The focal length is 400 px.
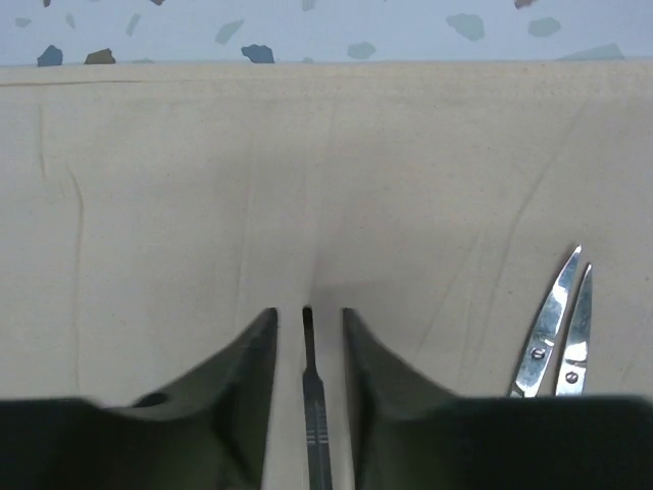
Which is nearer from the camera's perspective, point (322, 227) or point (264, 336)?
point (264, 336)

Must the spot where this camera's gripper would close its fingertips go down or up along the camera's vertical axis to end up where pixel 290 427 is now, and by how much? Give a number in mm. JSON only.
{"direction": "down", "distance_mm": 61}

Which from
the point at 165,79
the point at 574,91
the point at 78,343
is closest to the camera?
the point at 574,91

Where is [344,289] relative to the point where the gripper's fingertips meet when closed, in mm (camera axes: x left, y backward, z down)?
(-13, -29, -6)

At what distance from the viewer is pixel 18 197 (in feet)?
0.660

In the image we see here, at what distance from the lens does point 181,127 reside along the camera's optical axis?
0.182 m

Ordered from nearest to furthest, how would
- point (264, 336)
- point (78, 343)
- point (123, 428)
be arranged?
point (123, 428) → point (264, 336) → point (78, 343)

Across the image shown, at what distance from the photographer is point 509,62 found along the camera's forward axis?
0.513ft

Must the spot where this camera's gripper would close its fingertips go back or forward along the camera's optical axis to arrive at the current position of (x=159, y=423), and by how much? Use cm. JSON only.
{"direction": "back", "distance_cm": 10.5}

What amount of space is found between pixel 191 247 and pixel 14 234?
10.0 cm

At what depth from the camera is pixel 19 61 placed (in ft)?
0.637

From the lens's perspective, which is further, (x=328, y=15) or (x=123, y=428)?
(x=328, y=15)

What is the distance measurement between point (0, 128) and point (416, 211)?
21.0cm

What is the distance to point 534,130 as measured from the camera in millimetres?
157

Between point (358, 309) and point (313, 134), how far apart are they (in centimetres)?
7.9

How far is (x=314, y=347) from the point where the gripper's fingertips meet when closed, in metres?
0.041

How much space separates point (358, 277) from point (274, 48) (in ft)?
0.349

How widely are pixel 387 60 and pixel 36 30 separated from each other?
0.171 meters

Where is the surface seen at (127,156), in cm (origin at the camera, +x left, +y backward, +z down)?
(9.8, -18.8, -4.4)

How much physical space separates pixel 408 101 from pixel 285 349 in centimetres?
12.2

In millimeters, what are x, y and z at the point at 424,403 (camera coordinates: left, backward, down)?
(-15, -67, 26)

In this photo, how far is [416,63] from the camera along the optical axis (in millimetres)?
163

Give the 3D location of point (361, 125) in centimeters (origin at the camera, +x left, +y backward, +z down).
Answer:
(-1.2, -16.9, -5.2)

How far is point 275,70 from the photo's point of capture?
0.172 m

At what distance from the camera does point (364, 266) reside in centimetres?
17.5

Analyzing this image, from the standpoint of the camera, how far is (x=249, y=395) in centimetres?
8.6

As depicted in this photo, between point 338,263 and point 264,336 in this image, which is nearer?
point 264,336
